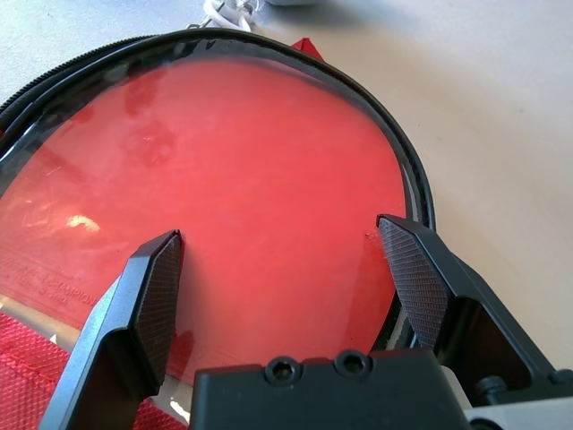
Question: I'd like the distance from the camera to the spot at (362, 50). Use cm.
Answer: 17.9 cm

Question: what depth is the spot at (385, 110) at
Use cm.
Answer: 15.2 cm

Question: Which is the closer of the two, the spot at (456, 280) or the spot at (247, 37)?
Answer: the spot at (456, 280)

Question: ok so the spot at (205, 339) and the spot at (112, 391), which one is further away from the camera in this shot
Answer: the spot at (205, 339)

